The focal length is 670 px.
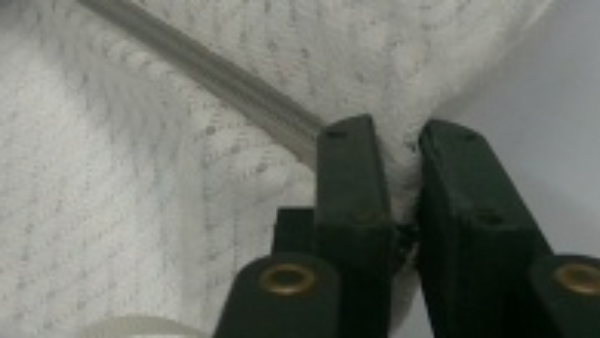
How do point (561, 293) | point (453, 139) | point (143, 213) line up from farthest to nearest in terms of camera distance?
point (143, 213) > point (453, 139) > point (561, 293)

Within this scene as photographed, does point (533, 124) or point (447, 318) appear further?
point (533, 124)

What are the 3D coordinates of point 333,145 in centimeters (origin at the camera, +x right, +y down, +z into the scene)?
(0.5, -0.3, 9.6)

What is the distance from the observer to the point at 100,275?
15.1 centimetres

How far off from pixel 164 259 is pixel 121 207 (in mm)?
20

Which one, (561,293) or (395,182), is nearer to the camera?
(561,293)

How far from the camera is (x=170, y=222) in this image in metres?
0.148

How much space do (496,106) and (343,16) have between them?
5.2 cm

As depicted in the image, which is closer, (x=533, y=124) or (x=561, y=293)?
(x=561, y=293)

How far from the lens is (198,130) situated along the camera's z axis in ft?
0.451

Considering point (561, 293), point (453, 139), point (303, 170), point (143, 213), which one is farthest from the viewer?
point (143, 213)

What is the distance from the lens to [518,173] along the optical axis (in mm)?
161

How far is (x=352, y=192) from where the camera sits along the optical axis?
83mm

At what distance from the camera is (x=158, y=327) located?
0.454ft

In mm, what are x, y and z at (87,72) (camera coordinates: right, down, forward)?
(-52, -24, 165)

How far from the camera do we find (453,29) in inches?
4.96

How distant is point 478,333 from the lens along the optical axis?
0.077 meters

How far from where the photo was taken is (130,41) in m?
0.156

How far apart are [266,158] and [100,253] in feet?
0.170

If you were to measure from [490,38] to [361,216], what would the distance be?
0.065 m

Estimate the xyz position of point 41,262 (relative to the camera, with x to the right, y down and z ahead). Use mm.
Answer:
(-58, 21, 154)

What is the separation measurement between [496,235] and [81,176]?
0.118 m
